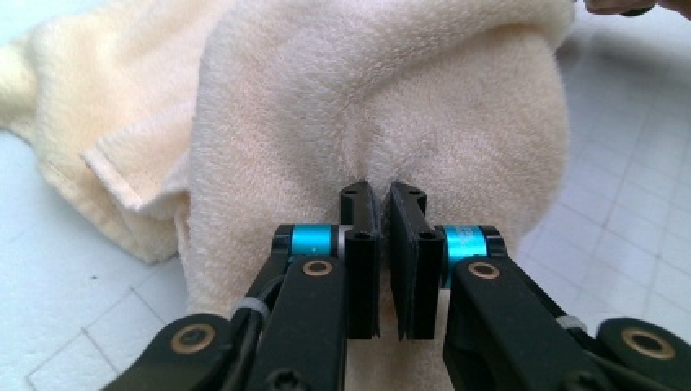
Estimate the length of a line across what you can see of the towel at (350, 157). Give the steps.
True size ≈ 21.7 cm
Edges: (39, 157), (563, 157)
Apparent size = 563 - 39 = 524 px
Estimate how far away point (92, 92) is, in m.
0.192
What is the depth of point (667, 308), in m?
0.148
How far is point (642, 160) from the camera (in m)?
0.199
